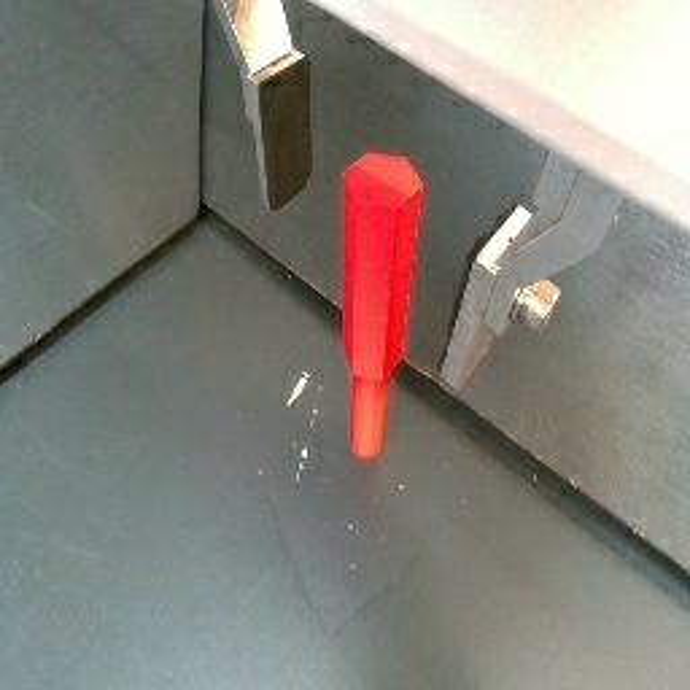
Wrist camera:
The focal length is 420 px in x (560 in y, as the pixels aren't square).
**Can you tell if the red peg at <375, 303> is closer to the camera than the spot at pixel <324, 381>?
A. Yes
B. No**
A

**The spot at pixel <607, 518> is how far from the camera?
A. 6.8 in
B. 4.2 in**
A

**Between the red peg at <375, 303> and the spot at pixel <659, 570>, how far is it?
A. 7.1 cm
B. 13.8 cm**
B

